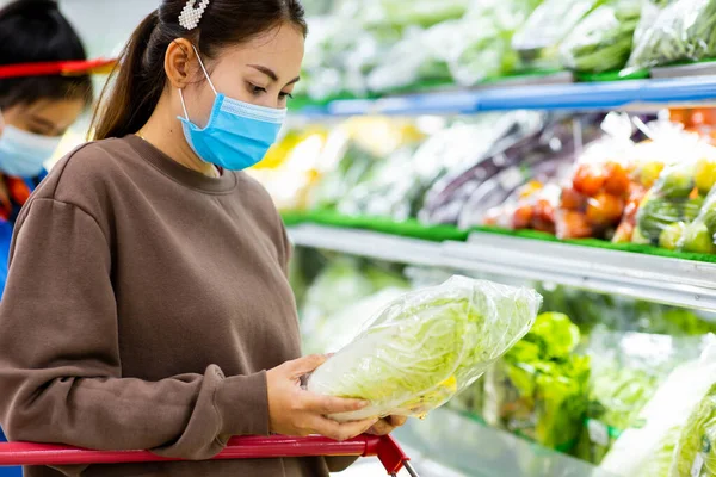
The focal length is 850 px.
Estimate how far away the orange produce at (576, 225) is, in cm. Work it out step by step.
Edges: (555, 230), (593, 230)
True span ≈ 11.8 cm
Span in the image = 593 - 555 = 38 px
Depth = focal length · true span / span in the image = 850 · 11.8 / 38 = 263.9 cm
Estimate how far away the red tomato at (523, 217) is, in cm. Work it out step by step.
Edges: (523, 205), (523, 228)
True span ≈ 8.0 cm
Span in the image = 228 - 205 = 23 px
Depth = focal length · true span / span in the image = 850 · 8.0 / 23 = 295.7 cm
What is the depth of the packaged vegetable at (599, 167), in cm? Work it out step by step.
Edges: (615, 112), (583, 238)
True span ≈ 41.2 cm
Span in the image = √((615 - 583)² + (238 - 112)²) = 130 px
Depth = focal length · true span / span in the image = 850 · 41.2 / 130 = 269.4 cm
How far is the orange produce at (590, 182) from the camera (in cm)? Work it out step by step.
Edges: (571, 178), (605, 178)
True span ≈ 10.8 cm
Span in the image = 605 - 571 = 34 px
Depth = focal length · true span / span in the image = 850 · 10.8 / 34 = 270.0 cm
